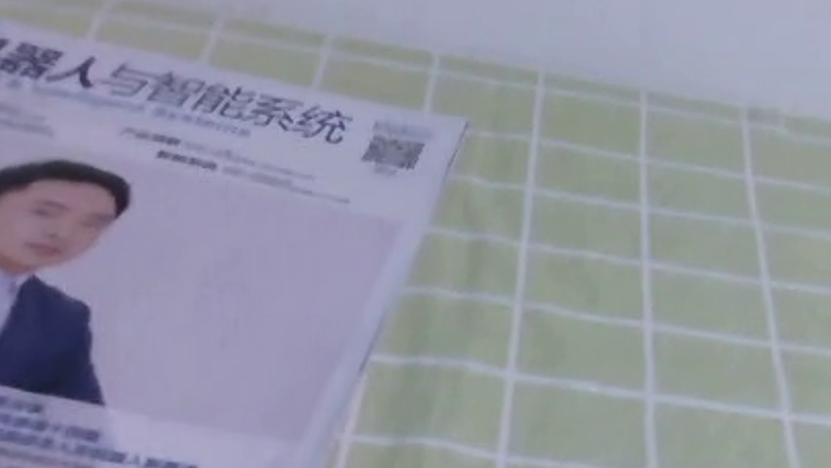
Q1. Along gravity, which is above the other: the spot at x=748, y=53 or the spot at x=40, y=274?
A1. spot at x=748, y=53

